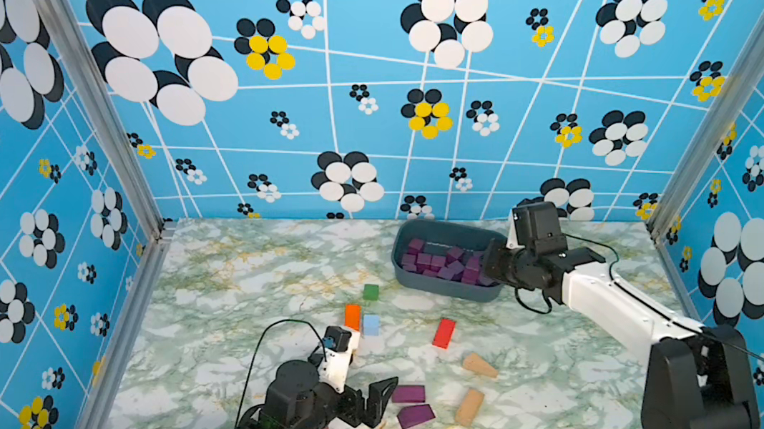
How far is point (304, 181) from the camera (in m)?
1.19
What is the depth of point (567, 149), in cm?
111.7
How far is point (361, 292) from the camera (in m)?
1.11
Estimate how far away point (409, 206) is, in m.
1.24
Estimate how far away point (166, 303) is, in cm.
109.9
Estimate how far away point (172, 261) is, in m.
1.17
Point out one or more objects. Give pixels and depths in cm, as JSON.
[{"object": "red brick", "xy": [445, 327], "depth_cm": 104.9}]
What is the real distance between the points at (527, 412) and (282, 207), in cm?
70.2
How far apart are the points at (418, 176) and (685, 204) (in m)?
0.59
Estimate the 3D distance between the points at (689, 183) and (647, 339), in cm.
74.4
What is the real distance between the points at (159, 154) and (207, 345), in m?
0.43
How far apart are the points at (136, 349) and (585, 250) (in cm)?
83.4
